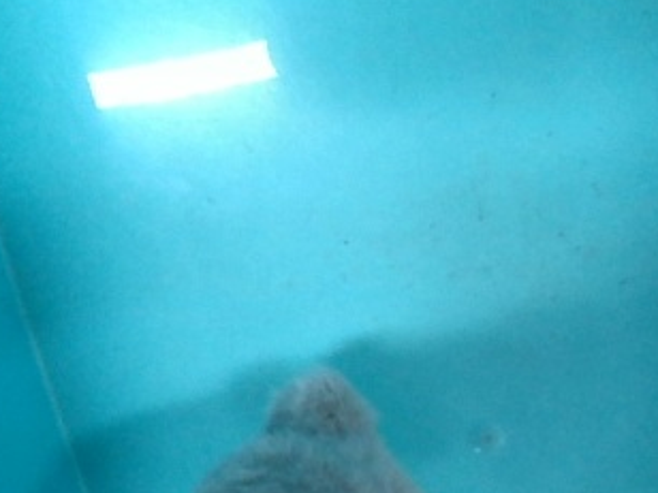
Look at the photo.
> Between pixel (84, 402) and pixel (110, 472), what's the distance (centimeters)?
2
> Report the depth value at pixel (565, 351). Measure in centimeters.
20
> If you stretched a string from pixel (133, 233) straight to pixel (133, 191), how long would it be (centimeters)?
1
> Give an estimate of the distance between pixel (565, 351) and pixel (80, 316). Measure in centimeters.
12
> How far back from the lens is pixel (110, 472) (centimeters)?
22
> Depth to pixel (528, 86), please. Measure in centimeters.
18
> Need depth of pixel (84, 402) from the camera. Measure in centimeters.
21
